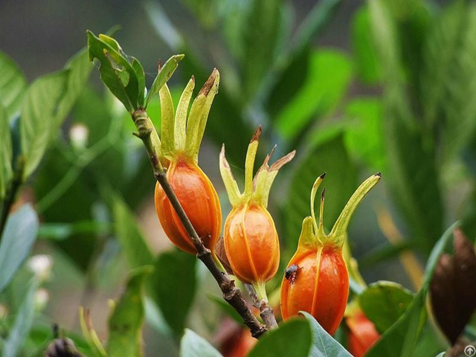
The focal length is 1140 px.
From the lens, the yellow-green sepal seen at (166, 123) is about 34.0 cm away.
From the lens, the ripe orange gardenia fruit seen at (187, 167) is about 34.6 cm away.
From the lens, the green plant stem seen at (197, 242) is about 33.3 cm away.
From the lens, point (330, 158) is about 48.6 cm away.
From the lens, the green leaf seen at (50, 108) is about 45.8 cm away.
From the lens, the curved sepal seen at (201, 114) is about 34.0 cm away.
